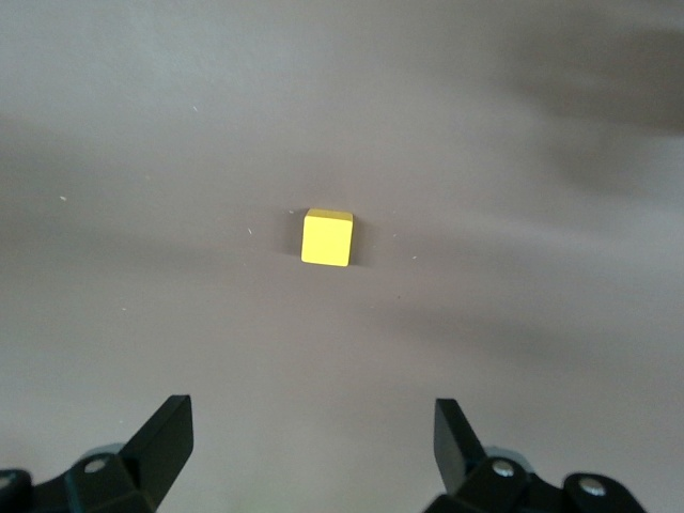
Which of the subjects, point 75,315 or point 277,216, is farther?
point 75,315

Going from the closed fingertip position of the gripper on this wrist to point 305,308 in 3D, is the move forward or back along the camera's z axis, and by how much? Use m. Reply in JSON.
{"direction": "forward", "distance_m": 0.340}

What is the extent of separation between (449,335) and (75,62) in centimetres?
51.4

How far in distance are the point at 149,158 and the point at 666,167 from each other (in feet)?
1.847

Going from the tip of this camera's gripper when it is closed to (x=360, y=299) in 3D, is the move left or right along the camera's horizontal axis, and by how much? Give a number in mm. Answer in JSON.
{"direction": "right", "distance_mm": 30}

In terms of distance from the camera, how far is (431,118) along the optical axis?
0.434 m

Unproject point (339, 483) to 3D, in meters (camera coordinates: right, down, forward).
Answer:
(-0.008, 0.320, 0.583)

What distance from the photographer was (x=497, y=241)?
18.55 inches

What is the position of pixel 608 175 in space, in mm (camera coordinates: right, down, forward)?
(287, -90, 446)

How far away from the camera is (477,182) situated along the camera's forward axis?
1.483 ft

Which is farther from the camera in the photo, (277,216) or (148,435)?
(277,216)

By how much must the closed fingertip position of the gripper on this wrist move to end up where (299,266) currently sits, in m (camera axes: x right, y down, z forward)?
(-0.042, -0.050, 0.324)

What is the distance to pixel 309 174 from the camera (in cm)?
45.5

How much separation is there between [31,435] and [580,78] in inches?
32.34

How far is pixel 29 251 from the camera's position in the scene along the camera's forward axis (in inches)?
19.39

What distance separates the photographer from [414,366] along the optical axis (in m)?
0.522

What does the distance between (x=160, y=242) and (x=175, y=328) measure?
11.3 centimetres

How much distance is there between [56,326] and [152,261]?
6.47 inches

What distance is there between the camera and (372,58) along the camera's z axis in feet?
1.374

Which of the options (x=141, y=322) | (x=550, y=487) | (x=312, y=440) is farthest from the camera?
(x=312, y=440)

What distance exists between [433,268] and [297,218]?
167 mm

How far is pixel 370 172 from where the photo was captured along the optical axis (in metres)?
0.453

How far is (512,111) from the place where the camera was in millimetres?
429

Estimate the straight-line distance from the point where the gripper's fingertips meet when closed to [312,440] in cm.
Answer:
44.2

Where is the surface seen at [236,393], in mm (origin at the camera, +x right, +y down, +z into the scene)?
(-142, 179, 543)

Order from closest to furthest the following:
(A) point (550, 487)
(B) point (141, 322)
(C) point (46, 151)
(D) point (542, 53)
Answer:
(A) point (550, 487), (D) point (542, 53), (C) point (46, 151), (B) point (141, 322)

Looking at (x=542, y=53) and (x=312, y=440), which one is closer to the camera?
(x=542, y=53)
